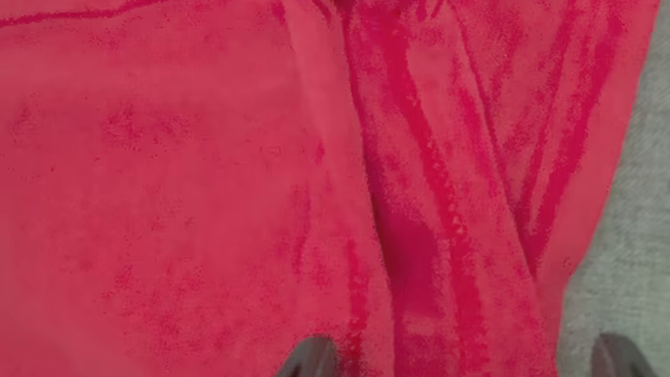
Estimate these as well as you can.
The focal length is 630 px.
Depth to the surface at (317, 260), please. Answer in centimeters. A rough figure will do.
about 12 centimeters
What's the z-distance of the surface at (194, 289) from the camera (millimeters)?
about 128 millimeters
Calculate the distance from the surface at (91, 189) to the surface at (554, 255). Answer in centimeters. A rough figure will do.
about 10 centimeters
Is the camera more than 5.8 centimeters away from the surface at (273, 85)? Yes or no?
yes
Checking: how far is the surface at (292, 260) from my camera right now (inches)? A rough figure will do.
about 5 inches
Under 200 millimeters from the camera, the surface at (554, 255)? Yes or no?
yes
